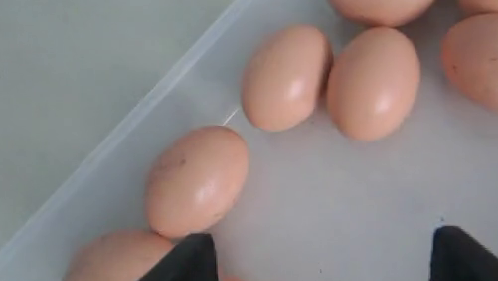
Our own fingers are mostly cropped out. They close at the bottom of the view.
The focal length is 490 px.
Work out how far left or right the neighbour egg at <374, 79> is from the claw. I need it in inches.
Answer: 1.0 in right to line up with the neighbour egg at <374, 79>.
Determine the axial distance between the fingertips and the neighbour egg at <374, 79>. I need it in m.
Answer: That'd be 0.114 m.
